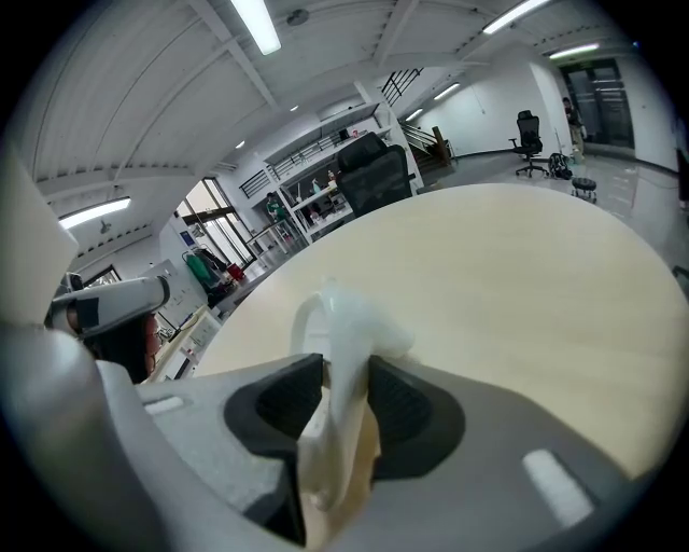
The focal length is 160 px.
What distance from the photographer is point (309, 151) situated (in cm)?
219.3

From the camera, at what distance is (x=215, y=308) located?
311.9 centimetres

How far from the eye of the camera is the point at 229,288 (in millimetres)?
3832

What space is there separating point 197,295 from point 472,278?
4406 mm

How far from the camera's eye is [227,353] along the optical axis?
0.319 m

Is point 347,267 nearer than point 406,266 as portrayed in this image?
No

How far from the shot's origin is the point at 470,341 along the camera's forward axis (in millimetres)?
134

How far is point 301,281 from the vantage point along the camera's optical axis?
0.456 m

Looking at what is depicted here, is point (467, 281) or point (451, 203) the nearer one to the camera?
point (467, 281)

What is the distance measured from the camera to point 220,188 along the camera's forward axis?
5283 mm

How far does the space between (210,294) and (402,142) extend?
5.176m

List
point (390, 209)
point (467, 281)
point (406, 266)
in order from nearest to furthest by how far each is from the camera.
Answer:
point (467, 281) < point (406, 266) < point (390, 209)

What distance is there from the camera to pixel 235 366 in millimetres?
268

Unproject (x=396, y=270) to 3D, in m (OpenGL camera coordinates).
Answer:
(0.094, 0.008, -0.294)

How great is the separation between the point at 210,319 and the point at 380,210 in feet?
5.266

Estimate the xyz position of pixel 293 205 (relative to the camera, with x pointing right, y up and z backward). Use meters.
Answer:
(-0.795, 1.034, -2.246)

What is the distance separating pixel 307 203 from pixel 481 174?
12.086 feet

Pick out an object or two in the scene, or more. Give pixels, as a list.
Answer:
- soap dish (347, 318)
